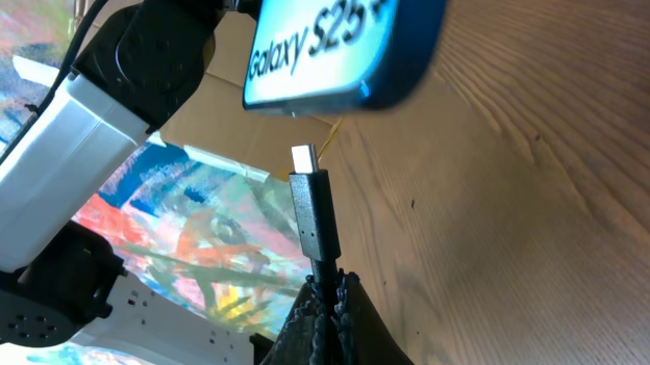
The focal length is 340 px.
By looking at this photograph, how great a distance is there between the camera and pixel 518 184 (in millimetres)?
340

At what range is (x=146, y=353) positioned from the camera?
334mm

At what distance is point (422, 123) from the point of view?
1.732 feet

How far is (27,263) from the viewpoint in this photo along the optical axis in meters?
0.262

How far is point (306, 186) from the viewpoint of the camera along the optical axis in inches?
3.46

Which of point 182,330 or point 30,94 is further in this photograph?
point 30,94

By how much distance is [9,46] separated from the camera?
71.7cm

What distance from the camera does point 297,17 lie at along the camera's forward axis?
2.93 inches

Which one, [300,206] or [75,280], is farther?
[75,280]

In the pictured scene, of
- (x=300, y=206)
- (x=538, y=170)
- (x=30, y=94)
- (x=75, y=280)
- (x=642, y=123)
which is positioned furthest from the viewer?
(x=30, y=94)

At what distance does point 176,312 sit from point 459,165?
379 millimetres

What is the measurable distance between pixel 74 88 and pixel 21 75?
806 mm

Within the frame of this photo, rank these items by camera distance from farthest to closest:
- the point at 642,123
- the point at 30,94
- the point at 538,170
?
the point at 30,94 > the point at 538,170 > the point at 642,123

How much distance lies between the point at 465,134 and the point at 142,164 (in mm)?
807

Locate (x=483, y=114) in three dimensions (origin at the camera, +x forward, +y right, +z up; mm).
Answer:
(415, 195, 83)

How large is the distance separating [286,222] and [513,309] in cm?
81.4

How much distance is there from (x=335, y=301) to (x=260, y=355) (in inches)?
16.30

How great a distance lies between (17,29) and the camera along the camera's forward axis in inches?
27.55

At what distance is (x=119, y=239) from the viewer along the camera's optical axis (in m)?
1.034

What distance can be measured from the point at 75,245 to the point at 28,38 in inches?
26.84

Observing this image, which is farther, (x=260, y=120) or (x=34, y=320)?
(x=260, y=120)

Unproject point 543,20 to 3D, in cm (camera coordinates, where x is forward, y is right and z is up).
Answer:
(37.7, 24.5, 18.2)

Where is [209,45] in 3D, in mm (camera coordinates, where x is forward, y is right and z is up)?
(222, -76, 91)
